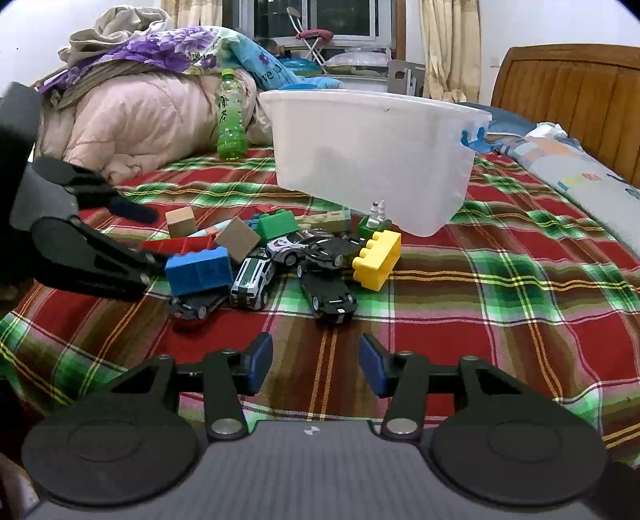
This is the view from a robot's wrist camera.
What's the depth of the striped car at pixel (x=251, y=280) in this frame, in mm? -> Roughly 215 mm from the viewpoint.
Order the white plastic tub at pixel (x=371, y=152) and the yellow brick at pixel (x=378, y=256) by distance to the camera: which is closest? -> The nearer one is the yellow brick.
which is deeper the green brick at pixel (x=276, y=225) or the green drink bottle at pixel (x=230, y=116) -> The green drink bottle is the more distant one.
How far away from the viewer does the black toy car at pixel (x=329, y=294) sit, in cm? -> Its depth is about 20.5 cm.
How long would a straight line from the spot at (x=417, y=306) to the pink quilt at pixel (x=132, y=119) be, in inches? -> Just about 23.9 in.
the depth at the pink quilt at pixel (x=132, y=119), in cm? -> The depth is 46.3 cm.
